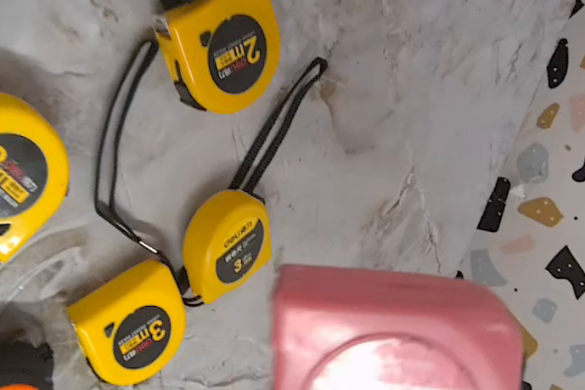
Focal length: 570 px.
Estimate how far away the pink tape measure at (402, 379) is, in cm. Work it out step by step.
Actual size ≈ 5.6 cm
Endpoints: (275, 373), (520, 385)
Apparent size = √((520 − 275)² + (385 − 373)²) = 245 px
Depth = focal length × actual size / apparent size = 570 × 5.6 / 245 = 13.0 cm
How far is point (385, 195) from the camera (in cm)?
43.9
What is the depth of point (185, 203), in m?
0.325
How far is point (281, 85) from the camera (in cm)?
33.4
